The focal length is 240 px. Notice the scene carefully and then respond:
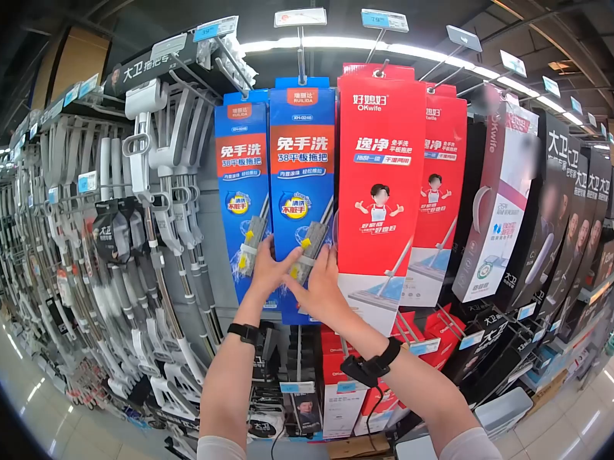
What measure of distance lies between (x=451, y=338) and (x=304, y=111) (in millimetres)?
801

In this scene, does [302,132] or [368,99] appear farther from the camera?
[302,132]

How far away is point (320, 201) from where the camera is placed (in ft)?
1.550

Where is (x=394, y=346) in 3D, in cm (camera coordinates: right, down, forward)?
(13.1, 18.2, 31.2)

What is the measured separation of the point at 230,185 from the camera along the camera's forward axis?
21.40 inches

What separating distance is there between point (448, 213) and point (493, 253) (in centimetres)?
15.4

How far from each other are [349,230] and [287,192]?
0.144 m

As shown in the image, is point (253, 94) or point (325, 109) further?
point (253, 94)

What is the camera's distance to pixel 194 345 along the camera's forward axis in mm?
865

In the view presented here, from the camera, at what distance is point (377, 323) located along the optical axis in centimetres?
82.3

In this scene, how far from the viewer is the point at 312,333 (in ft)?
2.708

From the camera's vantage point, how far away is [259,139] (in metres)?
0.502

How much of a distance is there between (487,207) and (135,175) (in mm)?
794

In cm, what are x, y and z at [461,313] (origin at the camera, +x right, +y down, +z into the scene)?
(56.5, 31.8, 69.8)

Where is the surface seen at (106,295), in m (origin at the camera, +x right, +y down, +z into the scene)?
(-0.666, 0.222, 0.545)

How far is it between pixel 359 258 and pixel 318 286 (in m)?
0.114

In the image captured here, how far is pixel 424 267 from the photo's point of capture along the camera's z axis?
1.865 feet

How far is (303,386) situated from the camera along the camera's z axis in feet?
1.614

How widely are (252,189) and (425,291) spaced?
0.541 m

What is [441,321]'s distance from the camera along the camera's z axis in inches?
25.33

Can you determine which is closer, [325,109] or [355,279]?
[325,109]
